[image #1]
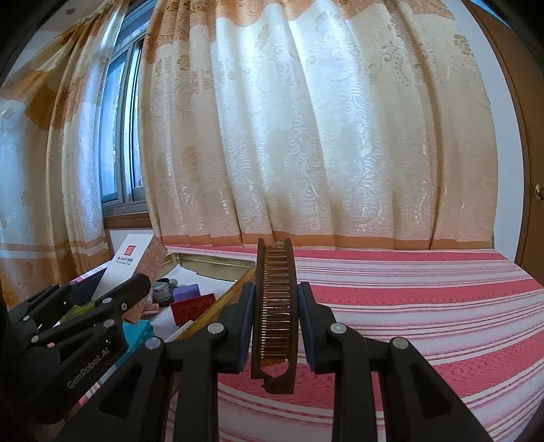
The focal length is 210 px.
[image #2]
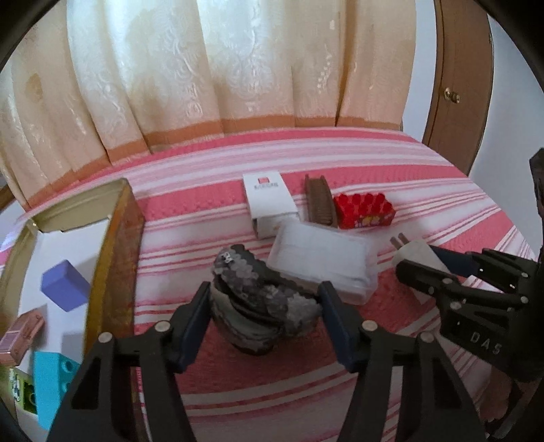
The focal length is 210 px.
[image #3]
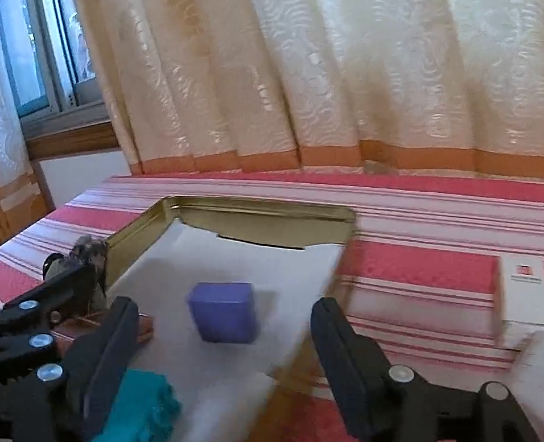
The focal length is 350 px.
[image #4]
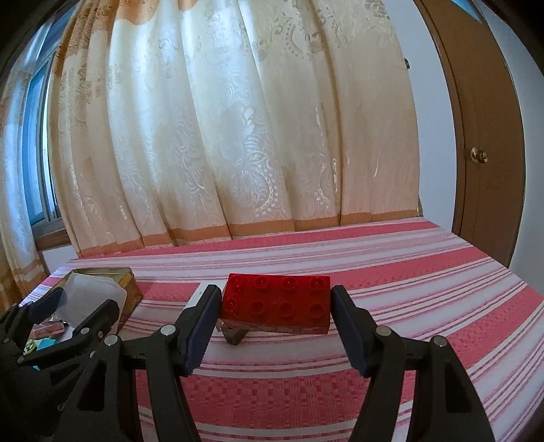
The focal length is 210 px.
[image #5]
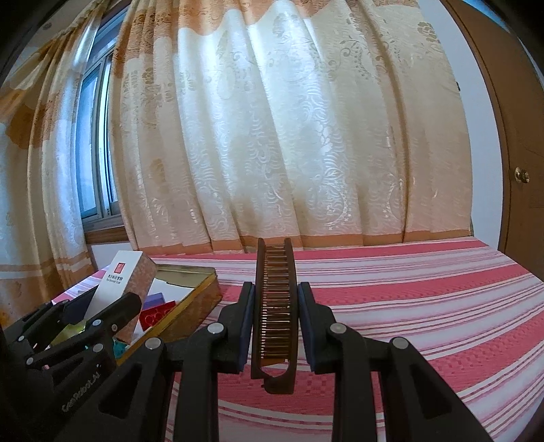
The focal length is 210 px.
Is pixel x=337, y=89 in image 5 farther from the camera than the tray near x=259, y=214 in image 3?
Yes.
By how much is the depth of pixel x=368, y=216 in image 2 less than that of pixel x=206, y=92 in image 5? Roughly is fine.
27 centimeters.
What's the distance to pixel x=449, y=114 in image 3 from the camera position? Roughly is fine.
Around 38 centimeters.
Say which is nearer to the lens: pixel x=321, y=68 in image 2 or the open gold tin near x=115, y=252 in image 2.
The open gold tin near x=115, y=252 in image 2.
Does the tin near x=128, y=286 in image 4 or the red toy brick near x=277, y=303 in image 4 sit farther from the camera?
The tin.
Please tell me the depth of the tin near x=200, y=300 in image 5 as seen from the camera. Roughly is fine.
Around 28 centimeters.
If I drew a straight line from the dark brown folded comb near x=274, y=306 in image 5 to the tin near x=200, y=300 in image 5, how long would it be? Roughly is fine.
Around 21 centimeters.
